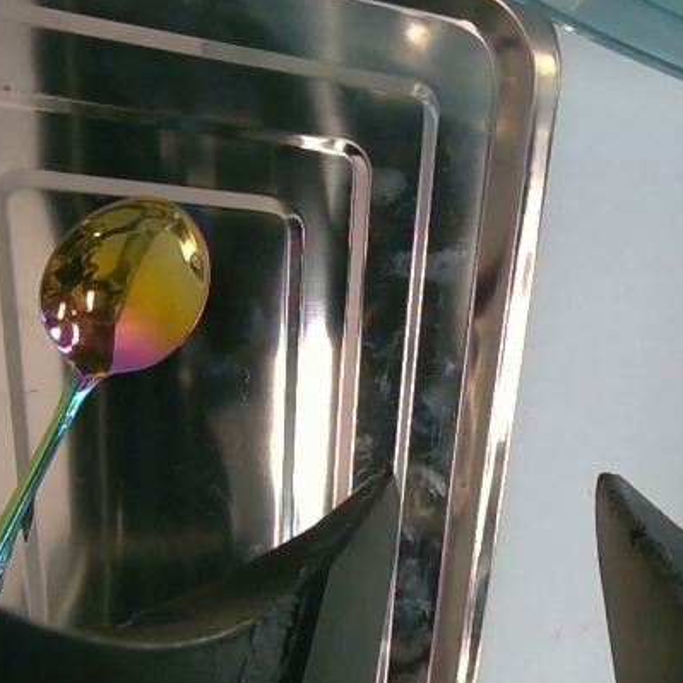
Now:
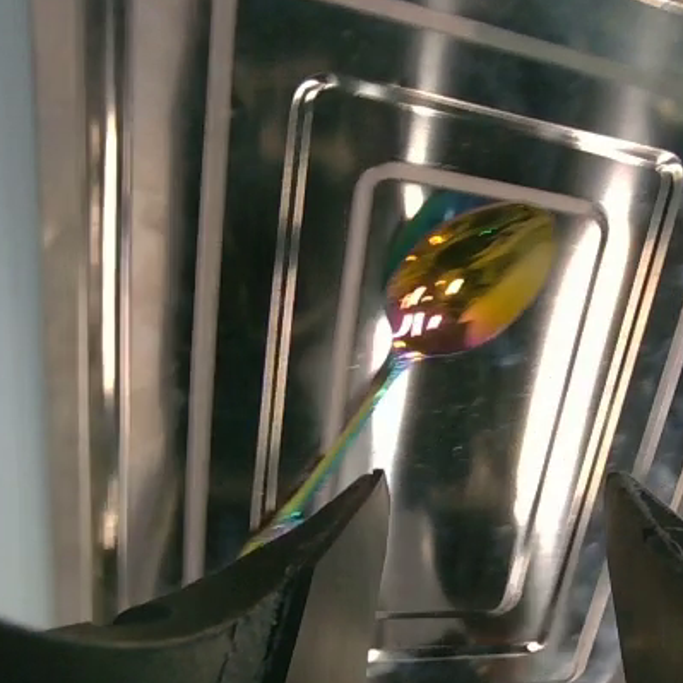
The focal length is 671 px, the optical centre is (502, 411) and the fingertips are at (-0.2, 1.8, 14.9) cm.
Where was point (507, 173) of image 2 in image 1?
[164, 174]
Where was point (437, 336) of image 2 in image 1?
[81, 351]
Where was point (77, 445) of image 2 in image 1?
out of view
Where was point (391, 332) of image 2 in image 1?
[60, 352]
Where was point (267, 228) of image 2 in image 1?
out of view
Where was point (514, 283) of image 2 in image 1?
[156, 287]
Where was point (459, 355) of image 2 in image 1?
[146, 369]
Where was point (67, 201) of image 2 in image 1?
out of view
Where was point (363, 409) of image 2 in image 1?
[48, 437]
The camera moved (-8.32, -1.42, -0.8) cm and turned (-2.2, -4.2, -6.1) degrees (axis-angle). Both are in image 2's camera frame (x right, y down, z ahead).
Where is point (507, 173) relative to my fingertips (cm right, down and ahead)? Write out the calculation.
In image 1: (164, 174)
Lens distortion: small
Corrected for the turn = (164, 174) rotated by (2.2, 4.2, 6.1) degrees = (247, 121)
Parallax in x = 247 - 507 = -260 px
Pixels from centre = 247 - 502 = -255 px
Depth = (focal length × move right - pixels from centre × move ahead) / parallax = (671 × (-8.32) - (-255) × (-0.8)) / (-260) = (-5582.72 - 204) / (-260) = -5786.72 / (-260) = 22.3 cm
Right of the camera = (x - centre x) × depth / focal length = (507 - 502) × 22.3 / 671 = 0.2 cm
Down from the camera = (y - centre y) × depth / focal length = (173 - 411) × 22.3 / 671 = -7.9 cm
From the fingertips = (right, down, depth) - fingertips = (0.2, -7.9, 22.3) - (-0.2, 1.8, 14.9) = (0.4, -9.7, 7.4) cm
Is that point where the fingertips would close? no
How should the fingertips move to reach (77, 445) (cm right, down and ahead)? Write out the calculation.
In image 1: out of view, so can't triangulate
Depth ≈ 21.1 cm
Right of the camera = (x - centre x) × depth / focal length = (77 - 502) × 21.1 / 671 = -13.4 cm
Down from the camera = (y - centre y) × depth / focal length = (445 - 411) × 21.1 / 671 = 1.1 cm
From the fingertips = (right, down, depth) - fingertips = (-13.4, 1.1, 21.1) - (-0.2, 1.8, 14.9) = (-13.2, -0.7, 6.2) cm
Is that point where the fingertips would close? no
